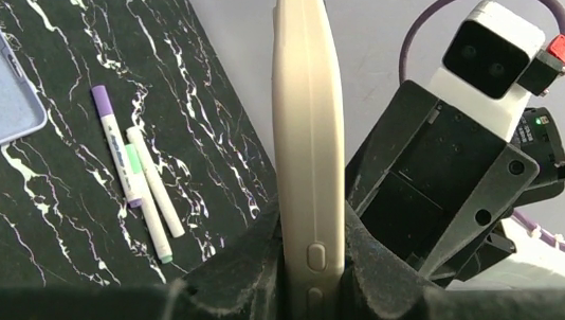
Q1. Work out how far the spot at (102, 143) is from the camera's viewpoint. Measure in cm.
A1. 44.5

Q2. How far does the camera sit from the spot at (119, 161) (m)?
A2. 0.448

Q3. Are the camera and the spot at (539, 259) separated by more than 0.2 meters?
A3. Yes

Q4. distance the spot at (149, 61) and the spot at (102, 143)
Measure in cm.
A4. 15.0

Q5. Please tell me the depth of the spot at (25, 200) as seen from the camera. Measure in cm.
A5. 35.9

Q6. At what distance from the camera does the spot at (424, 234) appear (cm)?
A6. 21.7

